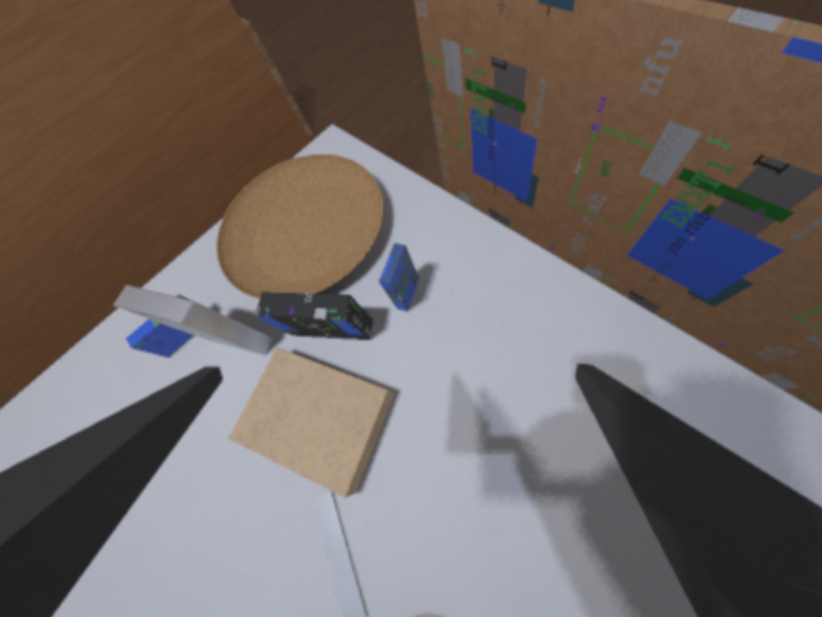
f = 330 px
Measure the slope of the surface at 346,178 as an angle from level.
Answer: 29°
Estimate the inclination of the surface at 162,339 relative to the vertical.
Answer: 0°
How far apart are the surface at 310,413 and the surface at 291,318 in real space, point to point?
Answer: 3 in
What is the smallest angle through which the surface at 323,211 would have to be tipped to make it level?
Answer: 0°
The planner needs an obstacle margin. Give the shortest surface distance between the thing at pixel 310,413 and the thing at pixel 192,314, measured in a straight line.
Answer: 1 in
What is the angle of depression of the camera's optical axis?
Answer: 66°
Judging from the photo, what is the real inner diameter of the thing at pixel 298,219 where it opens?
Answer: 7 in
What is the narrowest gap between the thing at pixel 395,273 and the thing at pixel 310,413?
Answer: 3 in
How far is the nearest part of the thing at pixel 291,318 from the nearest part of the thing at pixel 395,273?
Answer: 1 in
